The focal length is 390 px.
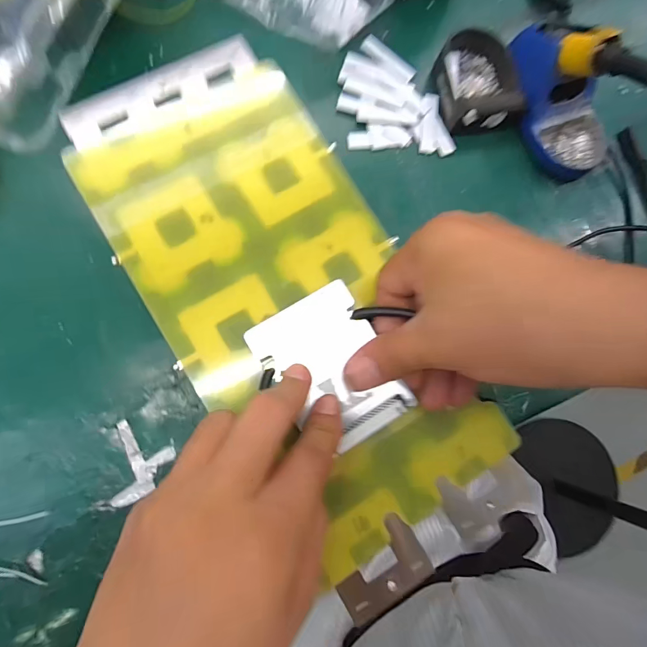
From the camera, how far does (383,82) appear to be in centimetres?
40.8

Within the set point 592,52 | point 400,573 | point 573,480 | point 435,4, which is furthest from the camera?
point 573,480

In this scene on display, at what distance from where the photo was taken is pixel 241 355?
0.220 meters

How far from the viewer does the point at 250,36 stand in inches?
16.29

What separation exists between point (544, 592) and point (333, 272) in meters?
0.301

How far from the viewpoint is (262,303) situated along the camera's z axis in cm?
22.4

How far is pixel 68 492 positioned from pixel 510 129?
0.534 m

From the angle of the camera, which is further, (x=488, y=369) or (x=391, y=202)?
(x=391, y=202)

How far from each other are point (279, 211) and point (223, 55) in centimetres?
11.2

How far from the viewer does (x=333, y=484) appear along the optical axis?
8.23 inches

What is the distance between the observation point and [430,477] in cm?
21.7

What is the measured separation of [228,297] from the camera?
22.4 cm

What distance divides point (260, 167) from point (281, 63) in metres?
0.246

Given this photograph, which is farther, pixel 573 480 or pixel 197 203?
pixel 573 480

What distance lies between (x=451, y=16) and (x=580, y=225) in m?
0.284

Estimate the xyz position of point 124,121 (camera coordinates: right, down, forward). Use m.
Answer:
(-0.118, -0.120, 0.233)

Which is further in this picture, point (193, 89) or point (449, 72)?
point (449, 72)

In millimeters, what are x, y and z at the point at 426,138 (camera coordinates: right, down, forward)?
(107, -191, 408)

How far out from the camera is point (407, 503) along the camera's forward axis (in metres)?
0.214

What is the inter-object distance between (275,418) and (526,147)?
40.9 centimetres

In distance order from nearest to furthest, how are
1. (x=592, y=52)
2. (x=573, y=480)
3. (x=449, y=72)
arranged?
(x=592, y=52)
(x=449, y=72)
(x=573, y=480)

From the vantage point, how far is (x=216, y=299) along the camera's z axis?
0.223 m

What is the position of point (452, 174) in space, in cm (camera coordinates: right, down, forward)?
(13.4, -15.5, 41.0)
